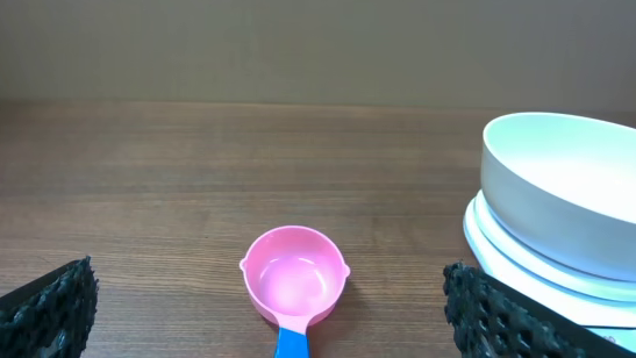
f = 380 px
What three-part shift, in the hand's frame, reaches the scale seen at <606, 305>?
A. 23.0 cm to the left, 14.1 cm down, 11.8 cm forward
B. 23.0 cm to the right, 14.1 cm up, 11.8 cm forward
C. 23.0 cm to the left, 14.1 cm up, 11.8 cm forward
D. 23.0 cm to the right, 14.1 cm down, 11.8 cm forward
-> D. 23.0 cm to the right, 14.1 cm down, 11.8 cm forward
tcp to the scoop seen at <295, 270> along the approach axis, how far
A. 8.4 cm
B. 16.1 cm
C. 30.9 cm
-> B. 16.1 cm
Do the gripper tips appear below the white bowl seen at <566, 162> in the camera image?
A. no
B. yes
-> B. yes
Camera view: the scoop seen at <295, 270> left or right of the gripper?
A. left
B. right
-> B. right
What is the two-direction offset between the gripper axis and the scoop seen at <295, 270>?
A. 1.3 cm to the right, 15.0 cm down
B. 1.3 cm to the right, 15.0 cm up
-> A. 1.3 cm to the right, 15.0 cm down
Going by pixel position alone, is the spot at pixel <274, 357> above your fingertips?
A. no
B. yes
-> A. no
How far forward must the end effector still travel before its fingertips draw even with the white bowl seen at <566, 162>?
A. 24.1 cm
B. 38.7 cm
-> A. 24.1 cm
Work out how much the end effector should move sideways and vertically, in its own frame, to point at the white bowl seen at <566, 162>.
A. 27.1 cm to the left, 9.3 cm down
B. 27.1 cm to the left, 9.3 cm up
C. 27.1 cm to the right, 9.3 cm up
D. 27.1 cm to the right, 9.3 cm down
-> D. 27.1 cm to the right, 9.3 cm down
